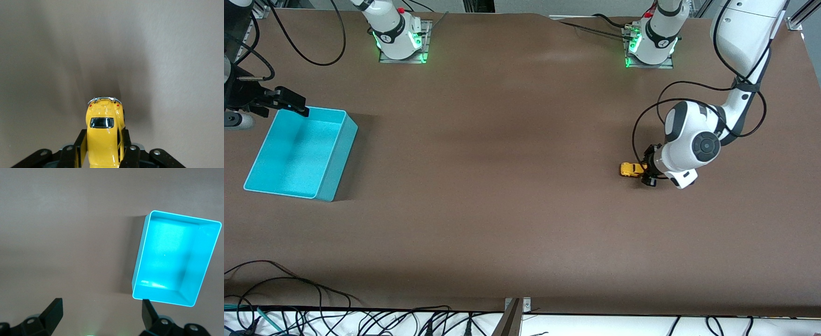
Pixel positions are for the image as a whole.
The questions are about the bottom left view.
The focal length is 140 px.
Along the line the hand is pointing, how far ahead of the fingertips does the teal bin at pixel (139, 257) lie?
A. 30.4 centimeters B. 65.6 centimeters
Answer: A
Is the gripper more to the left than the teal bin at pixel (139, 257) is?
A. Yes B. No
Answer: A
